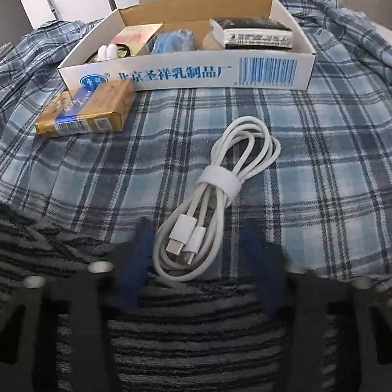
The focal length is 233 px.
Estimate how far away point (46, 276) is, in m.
0.096
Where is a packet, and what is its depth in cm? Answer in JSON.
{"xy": [86, 110], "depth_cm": 16.8}
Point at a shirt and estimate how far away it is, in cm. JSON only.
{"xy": [328, 145], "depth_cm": 15.3}
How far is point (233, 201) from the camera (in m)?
0.138
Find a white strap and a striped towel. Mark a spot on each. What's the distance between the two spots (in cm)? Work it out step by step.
White strap: pixel (218, 182), depth: about 12.4 cm
Striped towel: pixel (7, 251), depth: about 9.8 cm
Gap in the image plane: about 13.3 cm
Depth gap = 12.4 - 9.8 = 2.6 cm
Straight-line distance = sqrt(gap in the image plane^2 + depth gap^2) = sqrt(13.3^2 + 2.6^2) = 13.6 cm
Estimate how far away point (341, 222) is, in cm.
12.0
